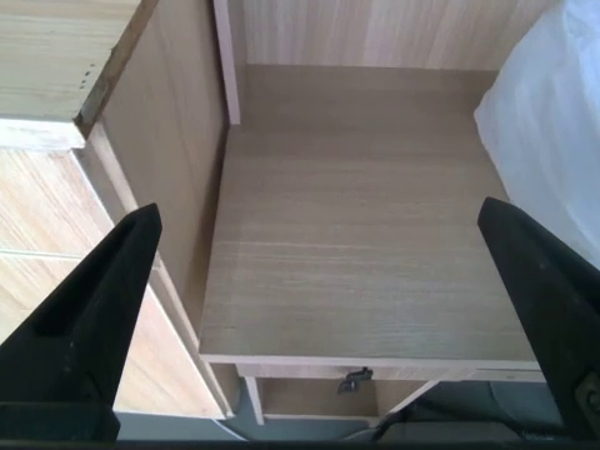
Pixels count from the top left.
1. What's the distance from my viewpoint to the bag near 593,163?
40.0cm
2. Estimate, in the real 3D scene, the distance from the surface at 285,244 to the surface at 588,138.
31.2cm
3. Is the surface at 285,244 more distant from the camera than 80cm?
No
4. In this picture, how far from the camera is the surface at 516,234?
11.2cm
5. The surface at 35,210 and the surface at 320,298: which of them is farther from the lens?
The surface at 320,298
